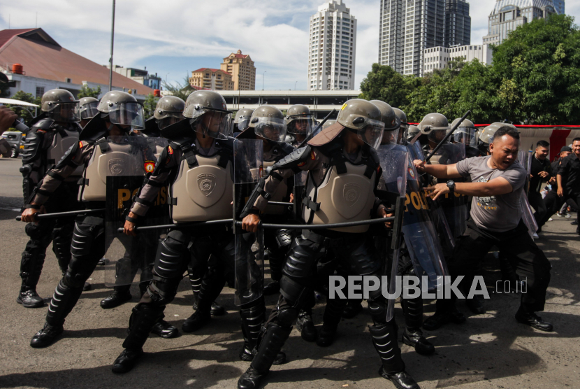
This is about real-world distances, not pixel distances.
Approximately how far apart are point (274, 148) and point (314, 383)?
2.48 meters

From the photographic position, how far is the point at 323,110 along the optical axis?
74.1m

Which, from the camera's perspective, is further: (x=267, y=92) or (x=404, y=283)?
(x=267, y=92)

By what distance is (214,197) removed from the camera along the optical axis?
3.41 metres

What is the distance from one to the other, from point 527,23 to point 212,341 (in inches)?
995

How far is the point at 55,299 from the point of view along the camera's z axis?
3785 mm

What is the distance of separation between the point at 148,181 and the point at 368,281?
1.86 m

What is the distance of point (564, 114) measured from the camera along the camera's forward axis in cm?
1852

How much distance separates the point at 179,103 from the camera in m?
5.40

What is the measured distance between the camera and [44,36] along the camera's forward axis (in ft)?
253

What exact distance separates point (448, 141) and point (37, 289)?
203 inches

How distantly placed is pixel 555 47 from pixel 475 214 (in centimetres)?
1917

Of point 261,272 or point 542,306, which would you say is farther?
point 542,306

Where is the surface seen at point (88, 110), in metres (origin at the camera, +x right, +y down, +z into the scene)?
(-2.51, -1.04, 5.55)

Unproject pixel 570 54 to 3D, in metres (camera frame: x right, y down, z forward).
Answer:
(11.98, -5.98, 19.05)

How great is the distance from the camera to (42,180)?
397 centimetres

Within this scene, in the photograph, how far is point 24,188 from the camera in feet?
16.5

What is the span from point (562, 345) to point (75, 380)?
3.99 metres

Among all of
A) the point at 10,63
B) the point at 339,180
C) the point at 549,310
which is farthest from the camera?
the point at 10,63

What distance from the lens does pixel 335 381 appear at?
325 centimetres

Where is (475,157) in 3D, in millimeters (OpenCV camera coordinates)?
(1819, -360, 4375)

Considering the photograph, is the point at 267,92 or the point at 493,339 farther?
the point at 267,92

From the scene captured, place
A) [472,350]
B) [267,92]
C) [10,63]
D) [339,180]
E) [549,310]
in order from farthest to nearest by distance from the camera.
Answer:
[267,92]
[10,63]
[549,310]
[472,350]
[339,180]
